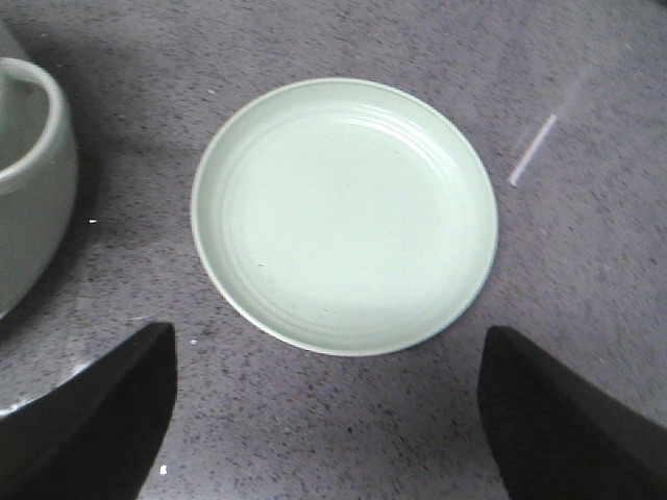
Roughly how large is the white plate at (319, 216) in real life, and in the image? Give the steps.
Physical span ≈ 19.6 cm
Edges: (192, 216), (496, 216)
Apparent span = 496 - 192 = 304 px
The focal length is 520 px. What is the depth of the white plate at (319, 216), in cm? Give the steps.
Depth = focal length · physical span / apparent span = 520 · 19.6 / 304 = 33.5 cm
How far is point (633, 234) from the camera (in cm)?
37.4
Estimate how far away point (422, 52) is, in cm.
42.5
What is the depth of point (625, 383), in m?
0.333
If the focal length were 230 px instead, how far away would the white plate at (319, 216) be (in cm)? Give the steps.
Depth = focal length · physical span / apparent span = 230 · 19.6 / 304 = 14.8 cm
